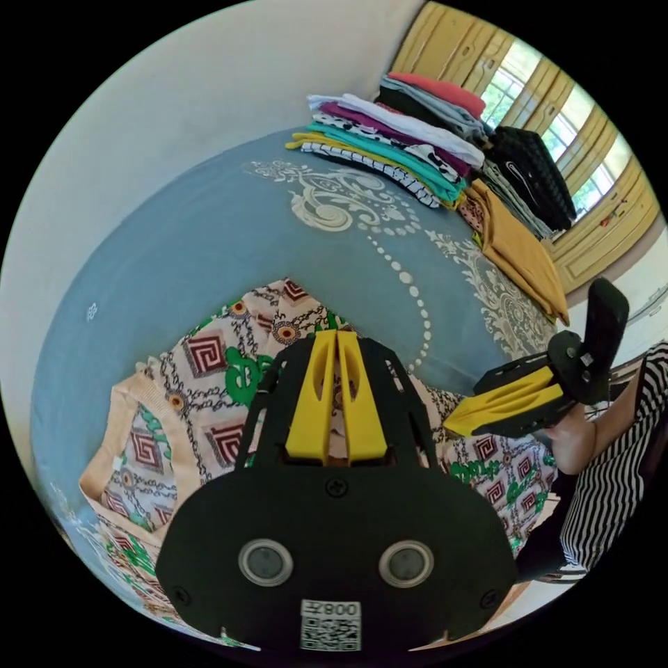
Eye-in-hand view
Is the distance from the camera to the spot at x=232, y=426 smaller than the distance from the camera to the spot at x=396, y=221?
yes

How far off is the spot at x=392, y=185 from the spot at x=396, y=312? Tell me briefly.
Around 32.3 cm.

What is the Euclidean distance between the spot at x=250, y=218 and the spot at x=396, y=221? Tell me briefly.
Somewhere around 22.6 cm.

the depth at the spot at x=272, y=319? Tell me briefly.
Around 18.2 cm.

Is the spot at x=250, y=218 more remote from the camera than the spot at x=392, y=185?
no

